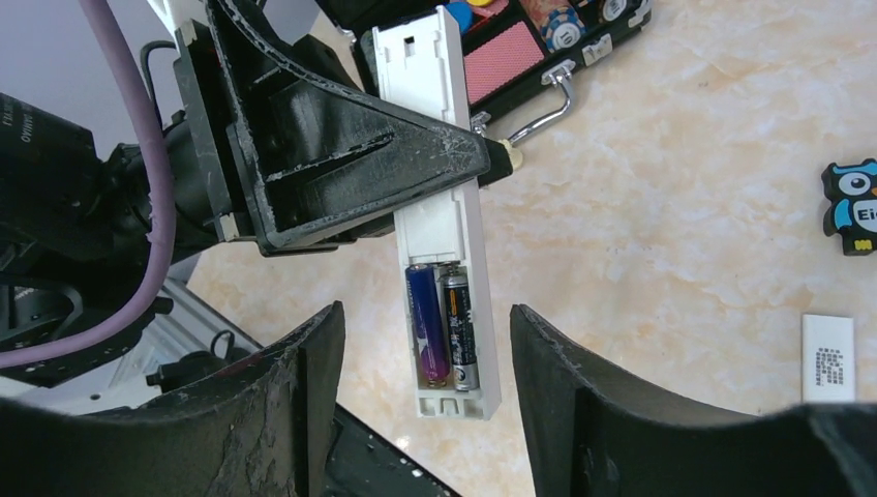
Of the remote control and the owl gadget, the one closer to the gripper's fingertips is the remote control.
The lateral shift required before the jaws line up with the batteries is 0.006 meters to the right.
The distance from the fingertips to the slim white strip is 0.338 meters.
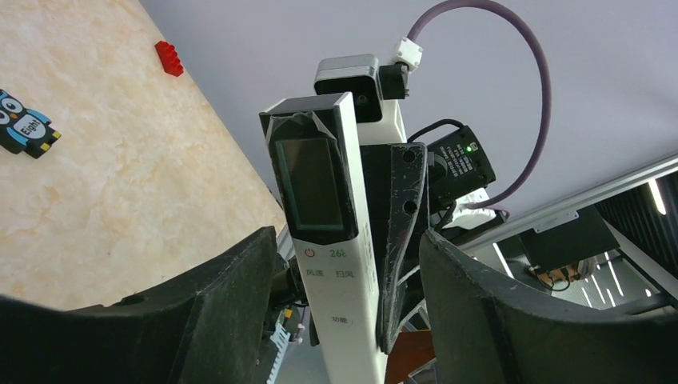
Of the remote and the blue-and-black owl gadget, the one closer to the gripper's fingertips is the remote.
